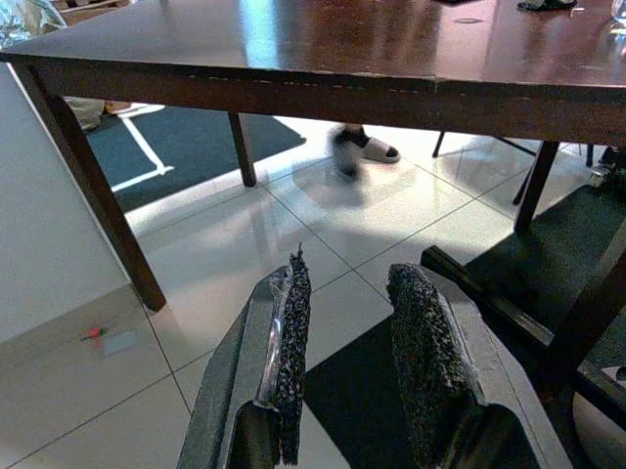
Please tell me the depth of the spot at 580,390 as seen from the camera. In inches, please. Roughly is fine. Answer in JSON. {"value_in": 29}
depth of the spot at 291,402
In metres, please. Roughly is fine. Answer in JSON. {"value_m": 0.07}
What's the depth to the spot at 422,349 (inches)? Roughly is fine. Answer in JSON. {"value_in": 3}
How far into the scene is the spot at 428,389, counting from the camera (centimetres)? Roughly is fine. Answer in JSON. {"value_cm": 8}
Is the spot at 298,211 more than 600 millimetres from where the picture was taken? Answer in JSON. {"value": true}
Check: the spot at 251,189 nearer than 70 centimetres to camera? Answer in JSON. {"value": false}
